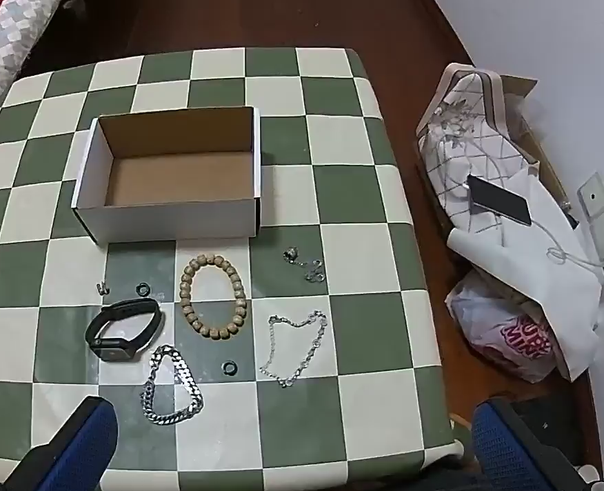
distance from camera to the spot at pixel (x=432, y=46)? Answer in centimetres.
Roughly 138.2 cm.
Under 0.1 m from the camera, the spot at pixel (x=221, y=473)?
No.
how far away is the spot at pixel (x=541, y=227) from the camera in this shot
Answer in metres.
Roughly 0.788 m.
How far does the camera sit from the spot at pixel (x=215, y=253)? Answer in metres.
Roughly 0.430 m.
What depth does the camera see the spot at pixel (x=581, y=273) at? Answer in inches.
Roughly 27.2 in.
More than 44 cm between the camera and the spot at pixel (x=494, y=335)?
Yes.
